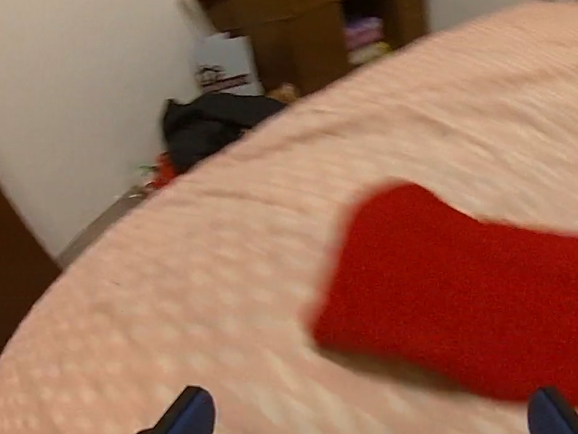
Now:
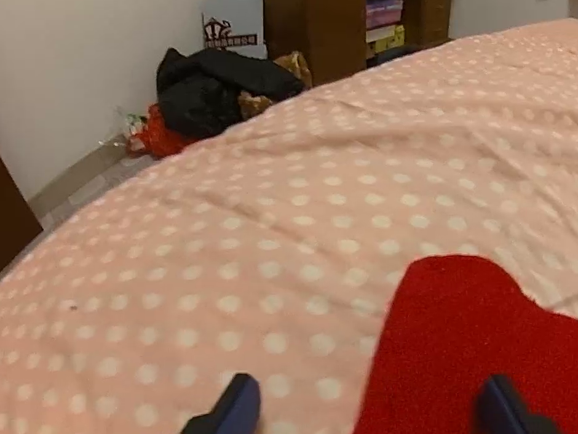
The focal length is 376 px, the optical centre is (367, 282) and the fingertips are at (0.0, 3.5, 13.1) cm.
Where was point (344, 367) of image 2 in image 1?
[311, 276]
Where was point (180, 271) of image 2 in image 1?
[193, 242]
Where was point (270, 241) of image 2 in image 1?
[257, 209]
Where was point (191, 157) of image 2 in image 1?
[194, 172]
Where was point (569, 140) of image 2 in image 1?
[502, 97]
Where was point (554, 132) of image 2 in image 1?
[488, 94]
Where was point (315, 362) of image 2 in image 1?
[291, 275]
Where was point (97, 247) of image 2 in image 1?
[129, 245]
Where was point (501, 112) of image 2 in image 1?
[441, 89]
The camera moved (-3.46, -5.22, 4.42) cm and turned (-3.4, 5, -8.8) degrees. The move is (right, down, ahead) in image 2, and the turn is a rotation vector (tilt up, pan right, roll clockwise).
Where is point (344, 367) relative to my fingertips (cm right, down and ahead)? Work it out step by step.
In image 1: (311, 276)
Lens distortion: small
Corrected for the turn = (311, 276) rotated by (3.4, -5, 8.8) degrees = (280, 242)
Shift in y = 242 - 367 = -125 px
Pixels from centre = 242 - 282 = -40 px
Depth = (focal length × move down - pixels from centre × move ahead) / shift = (376 × (-5.22) - (-40) × 4.42) / (-125) = (-1962.72 - (-176.8)) / (-125) = -1785.92 / (-125) = 14.3 cm
Right of the camera = (x - centre x) × depth / focal length = (344 - 367) × 14.3 / 376 = -0.9 cm
Down from the camera = (y - centre y) × depth / focal length = (367 - 282) × 14.3 / 376 = 3.2 cm
Offset = (right, down, depth) - fingertips = (-0.9, 3.2, 14.3) - (0.0, 3.5, 13.1) = (-0.9, -0.3, 1.2) cm
Between the fingers? maybe
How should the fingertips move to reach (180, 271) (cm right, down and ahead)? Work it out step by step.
In image 1: (193, 242)
Lens distortion: too large to triangulate
Depth ≈ 16.8 cm
Right of the camera ≈ -9.2 cm
Down from the camera ≈ -0.5 cm
Offset = (right, down, depth) - fingertips = (-9.2, -0.5, 16.8) - (0.0, 3.5, 13.1) = (-9.2, -4.0, 3.7) cm
Between the fingers? no
